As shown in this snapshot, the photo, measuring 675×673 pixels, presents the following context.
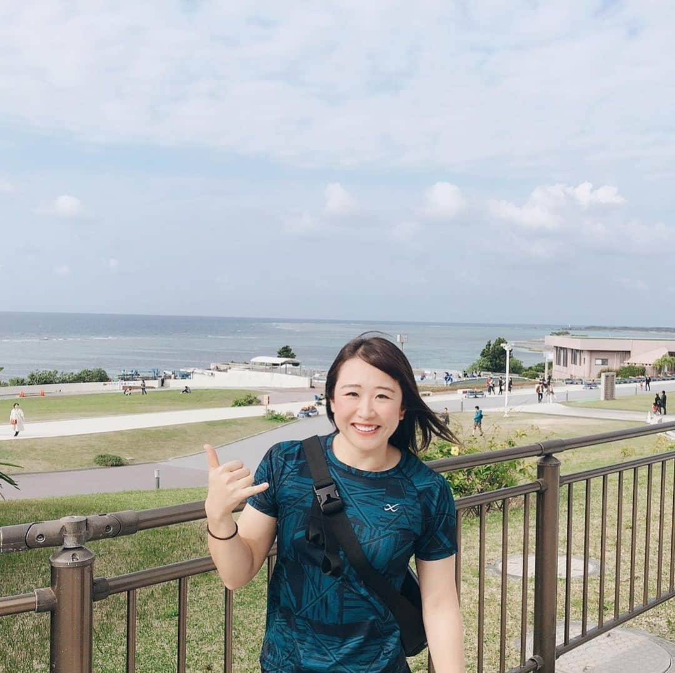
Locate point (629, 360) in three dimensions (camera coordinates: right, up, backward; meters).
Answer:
(26.59, -2.22, -68.31)

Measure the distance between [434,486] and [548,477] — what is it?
140 centimetres

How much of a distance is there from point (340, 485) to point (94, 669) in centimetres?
468

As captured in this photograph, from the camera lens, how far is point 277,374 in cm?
7300

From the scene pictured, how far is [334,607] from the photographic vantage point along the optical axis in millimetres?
1608

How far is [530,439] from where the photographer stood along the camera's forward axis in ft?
73.7

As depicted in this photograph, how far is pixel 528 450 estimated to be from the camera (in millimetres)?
2838

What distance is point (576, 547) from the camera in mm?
7664

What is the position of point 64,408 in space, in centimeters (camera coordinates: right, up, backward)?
(-1930, -508, -5297)

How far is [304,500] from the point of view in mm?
1640

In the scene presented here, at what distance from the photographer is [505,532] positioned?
2822 millimetres

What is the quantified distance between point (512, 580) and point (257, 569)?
186 inches

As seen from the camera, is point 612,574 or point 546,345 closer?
point 612,574

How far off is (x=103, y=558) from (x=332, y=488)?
765cm

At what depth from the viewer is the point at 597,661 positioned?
3.79 metres

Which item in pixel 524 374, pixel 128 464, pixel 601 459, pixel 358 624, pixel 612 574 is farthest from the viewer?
pixel 524 374

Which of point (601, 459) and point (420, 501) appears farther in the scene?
point (601, 459)

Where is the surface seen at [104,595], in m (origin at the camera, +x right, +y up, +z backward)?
(-0.52, -0.57, -1.66)

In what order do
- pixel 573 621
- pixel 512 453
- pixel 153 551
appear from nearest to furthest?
pixel 512 453, pixel 573 621, pixel 153 551

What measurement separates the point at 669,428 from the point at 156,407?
171 feet

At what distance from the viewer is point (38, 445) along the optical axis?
32625 mm

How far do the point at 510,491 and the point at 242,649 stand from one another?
3.45 meters

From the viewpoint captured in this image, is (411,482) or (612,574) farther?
(612,574)
